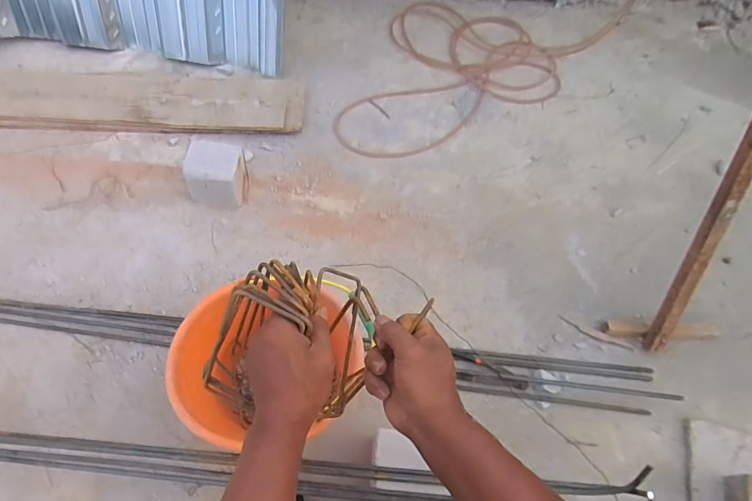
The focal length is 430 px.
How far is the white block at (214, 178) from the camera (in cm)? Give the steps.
Endpoints: (215, 140), (215, 207)
Actual size ≈ 17.2 cm
Size in the image = 207 - 140 = 67 px
Distance = focal length · actual size / size in the image = 430 · 17.2 / 67 = 110.4 cm
